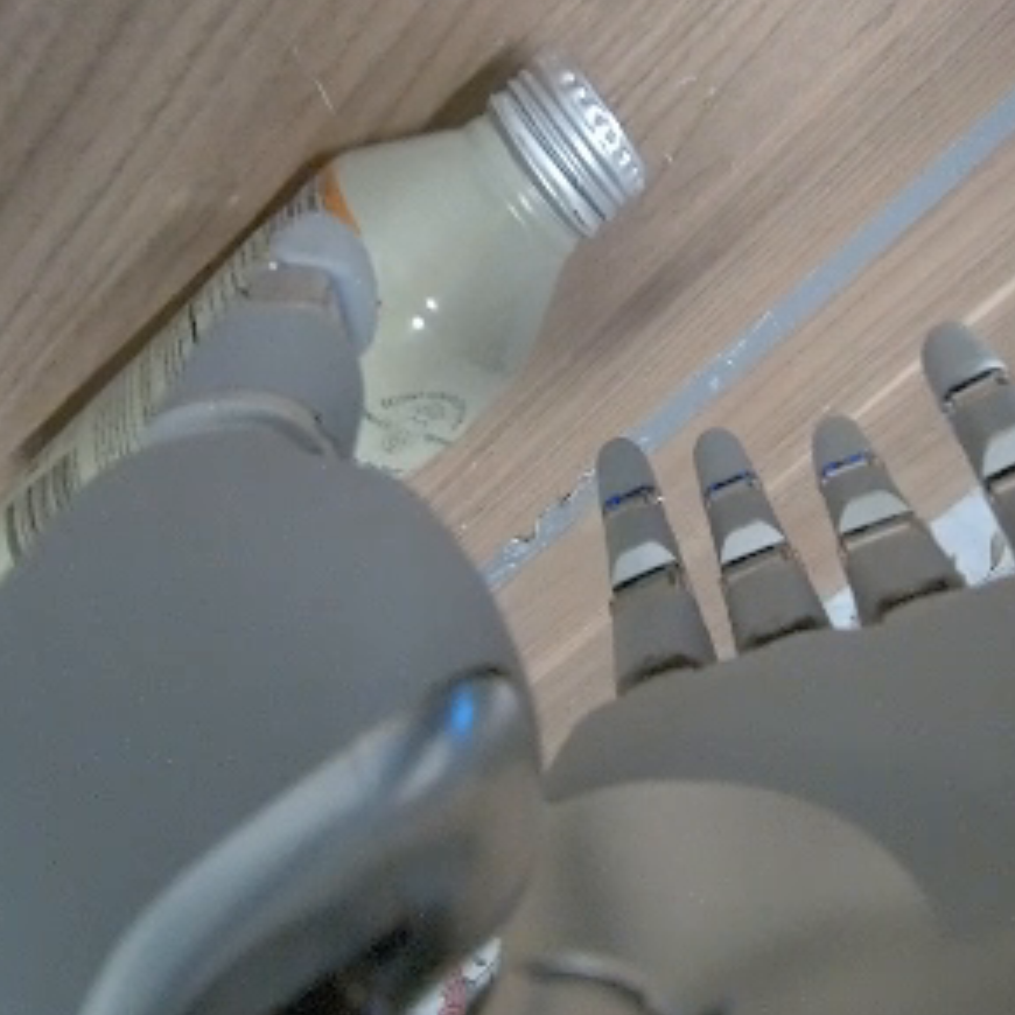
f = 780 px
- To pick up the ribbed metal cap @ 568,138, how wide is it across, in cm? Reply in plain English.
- The ribbed metal cap @ 568,138 measures 2.3 cm across.
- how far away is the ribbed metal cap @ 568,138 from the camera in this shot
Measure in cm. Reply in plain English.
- The distance between the lens and the ribbed metal cap @ 568,138 is 17.2 cm.
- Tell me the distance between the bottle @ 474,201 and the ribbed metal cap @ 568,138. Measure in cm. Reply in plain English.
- distance from the bottle @ 474,201 to the ribbed metal cap @ 568,138 is roughly 2.4 cm
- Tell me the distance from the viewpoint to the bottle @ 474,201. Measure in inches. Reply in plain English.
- The distance from the camera to the bottle @ 474,201 is 6.7 in.
